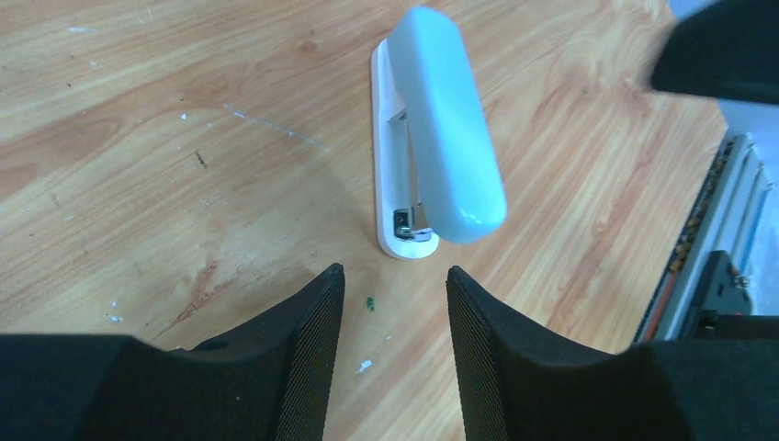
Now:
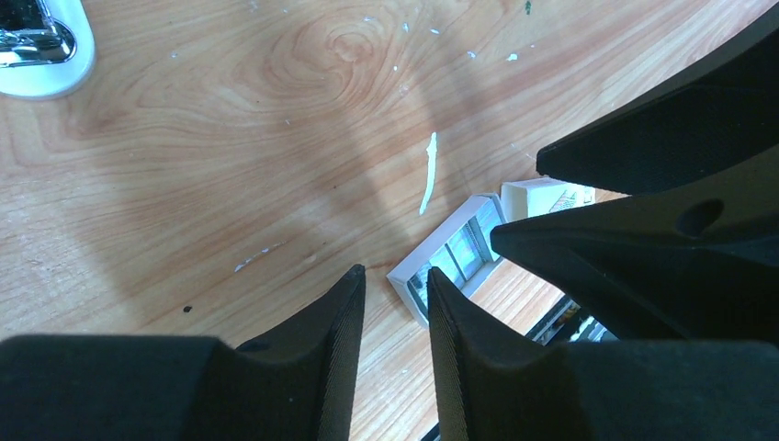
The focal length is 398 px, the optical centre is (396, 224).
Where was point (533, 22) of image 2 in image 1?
[382, 314]
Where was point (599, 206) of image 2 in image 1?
moved
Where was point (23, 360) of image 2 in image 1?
on the gripper
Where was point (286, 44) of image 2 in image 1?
out of view
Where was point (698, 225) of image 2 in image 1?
moved
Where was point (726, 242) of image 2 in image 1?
moved
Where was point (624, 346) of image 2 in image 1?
on the gripper
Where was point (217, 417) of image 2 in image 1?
on the gripper
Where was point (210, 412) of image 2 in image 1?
on the gripper
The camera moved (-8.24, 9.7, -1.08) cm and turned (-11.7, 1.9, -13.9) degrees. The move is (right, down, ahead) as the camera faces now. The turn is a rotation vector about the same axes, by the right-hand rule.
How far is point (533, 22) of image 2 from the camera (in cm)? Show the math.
Same point in image 1: (382, 314)
Lens distortion: small
Corrected for the turn = (382, 314) rotated by (11.7, -1.9, 13.9) degrees = (358, 225)
Parallax in y = 225 - 22 = 203 px
Pixels from centre = 225 - 224 = 1 px
Depth = (focal length · move down - pixels from centre · move ahead) / parallax = (398 · 9.7 - 1 · (-1.08)) / 203 = (3860.6 - (-1.08)) / 203 = 3861.68 / 203 = 19.0 cm
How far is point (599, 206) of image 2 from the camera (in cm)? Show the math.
Same point in image 1: it moved, so can't triangulate
Depth by eye ≈ 10.8 cm
